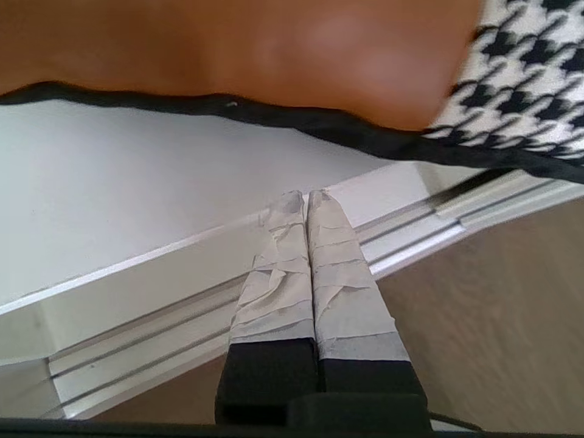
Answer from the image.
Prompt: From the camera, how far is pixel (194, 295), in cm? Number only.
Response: 67.3

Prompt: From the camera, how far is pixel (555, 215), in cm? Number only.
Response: 108.6

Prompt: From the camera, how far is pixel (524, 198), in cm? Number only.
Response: 71.0

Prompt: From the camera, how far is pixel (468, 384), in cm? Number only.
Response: 83.5

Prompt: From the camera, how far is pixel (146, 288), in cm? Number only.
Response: 64.6

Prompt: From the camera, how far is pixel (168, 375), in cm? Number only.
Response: 62.9

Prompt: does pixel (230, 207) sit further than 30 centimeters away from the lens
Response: no

